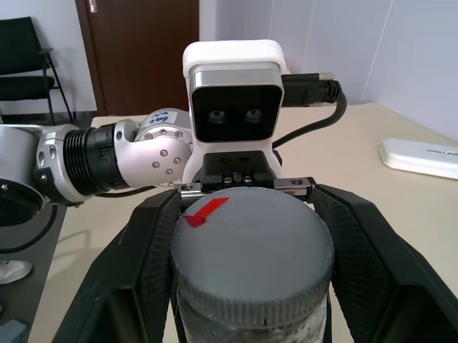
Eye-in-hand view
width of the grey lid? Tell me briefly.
Somewhere near 1.7 inches.

